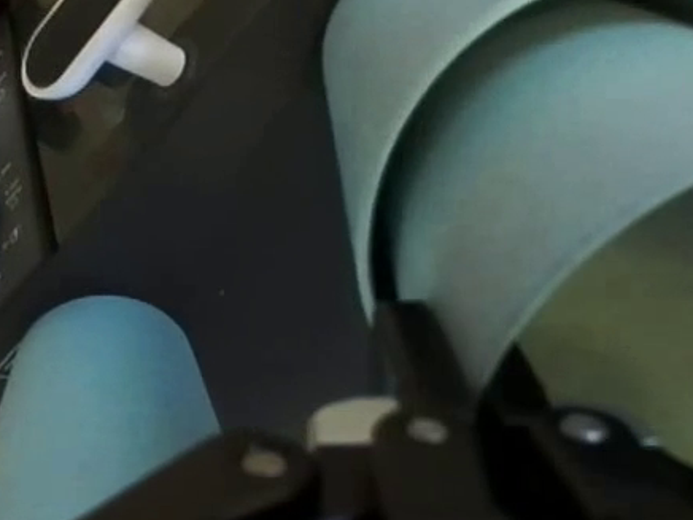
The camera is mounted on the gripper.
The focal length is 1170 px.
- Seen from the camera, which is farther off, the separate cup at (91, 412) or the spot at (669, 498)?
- The separate cup at (91, 412).
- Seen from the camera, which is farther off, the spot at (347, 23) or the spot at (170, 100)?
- The spot at (170, 100).
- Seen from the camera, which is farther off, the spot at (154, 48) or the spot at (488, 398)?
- The spot at (154, 48).
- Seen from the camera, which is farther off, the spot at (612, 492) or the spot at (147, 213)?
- The spot at (147, 213).
